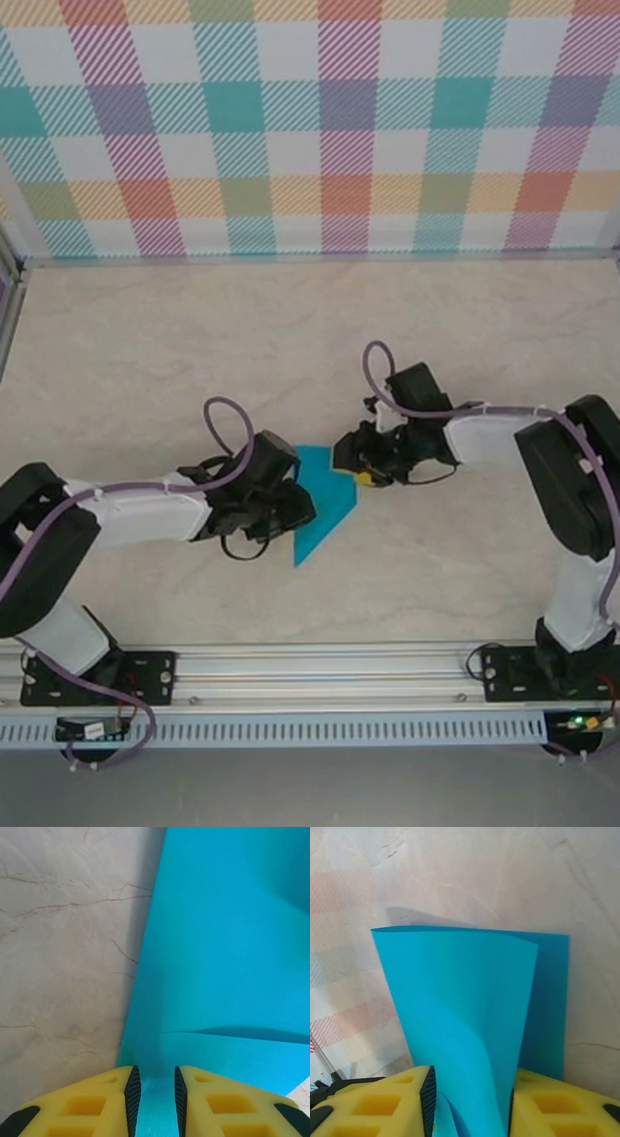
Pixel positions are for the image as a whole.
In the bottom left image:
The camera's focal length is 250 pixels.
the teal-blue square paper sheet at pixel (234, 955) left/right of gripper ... right
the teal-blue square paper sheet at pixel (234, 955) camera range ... 10.1 centimetres
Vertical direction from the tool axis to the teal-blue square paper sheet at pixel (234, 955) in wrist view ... up
